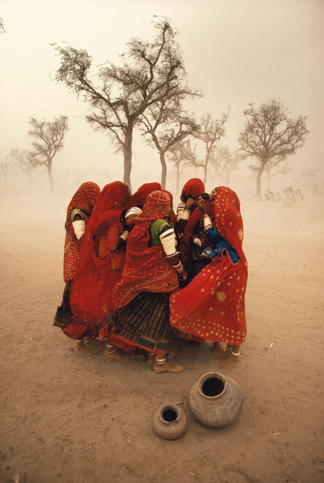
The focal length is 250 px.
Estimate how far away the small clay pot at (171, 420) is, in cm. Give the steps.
Edge pixels: (169, 404), (169, 440)
Physical size ≈ 31.2 cm
Size in the image = 440 - 404 = 36 px
Depth = focal length · physical size / size in the image = 250 · 31.2 / 36 = 216.7 cm
